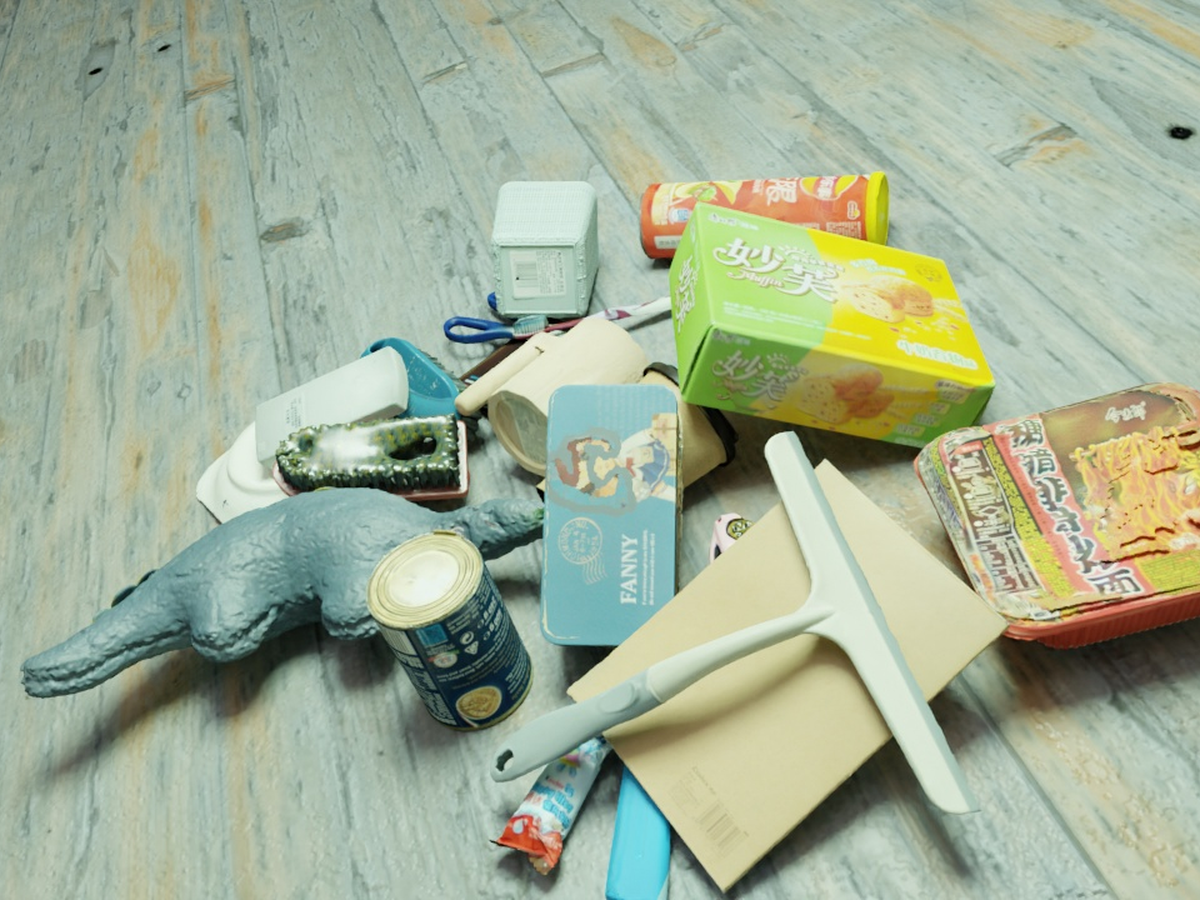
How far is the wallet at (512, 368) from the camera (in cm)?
97.8
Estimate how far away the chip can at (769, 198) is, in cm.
101.8
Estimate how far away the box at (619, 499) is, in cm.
74.1
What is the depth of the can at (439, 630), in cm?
71.9
